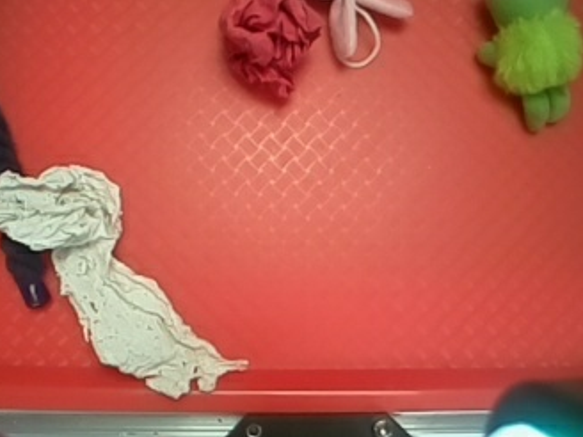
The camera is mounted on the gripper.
Q: How much is the distance from the point at (x=363, y=265) to the red paper at (x=271, y=41)? A rough figure will do. It may not be in the frame, in which case answer "unknown".
A: Roughly 113 millimeters in a straight line.
Q: How far is the point at (x=358, y=382) located from the point at (x=242, y=338)? A rough figure will do.
A: Somewhere around 59 millimeters.
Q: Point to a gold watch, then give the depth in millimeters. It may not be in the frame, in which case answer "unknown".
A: unknown
Q: Point to the tray. It may not be in the frame, in which case answer "unknown".
A: (x=441, y=272)
